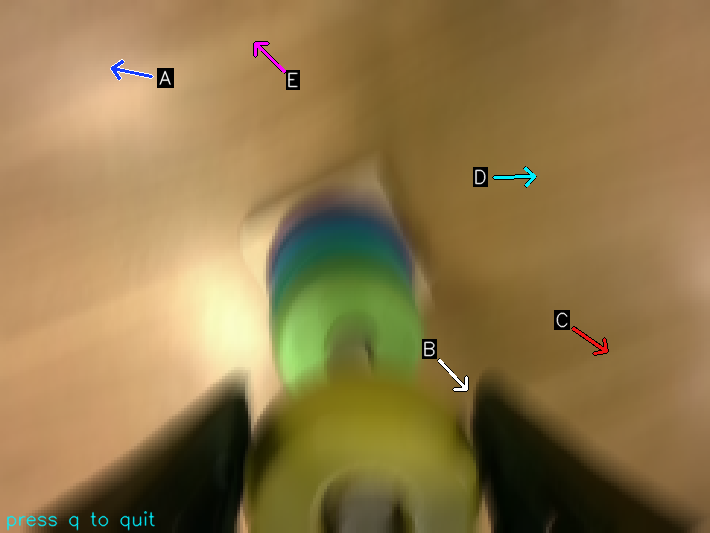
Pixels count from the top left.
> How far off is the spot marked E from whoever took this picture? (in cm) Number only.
23.3
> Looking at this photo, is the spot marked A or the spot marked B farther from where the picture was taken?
spot marked B
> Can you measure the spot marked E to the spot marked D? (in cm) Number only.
17.6
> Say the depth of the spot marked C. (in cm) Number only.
29.2
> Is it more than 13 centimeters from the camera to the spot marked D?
Yes.
